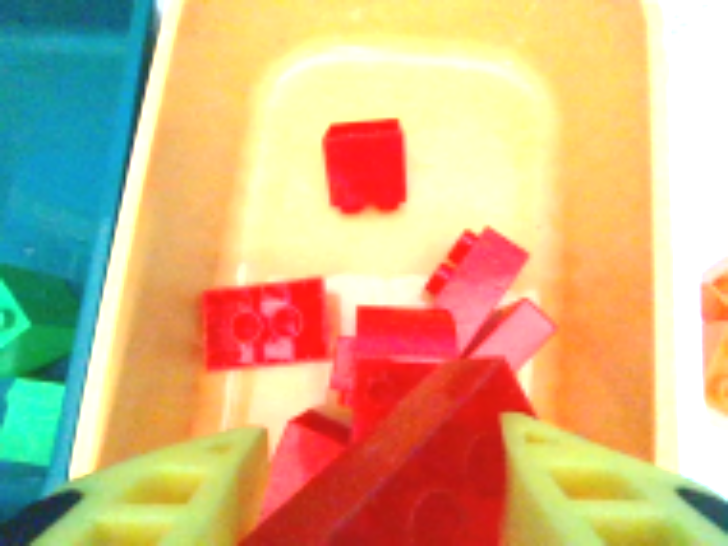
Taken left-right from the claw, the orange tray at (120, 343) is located 75 millimetres to the left.
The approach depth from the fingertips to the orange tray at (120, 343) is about 42 millimetres.
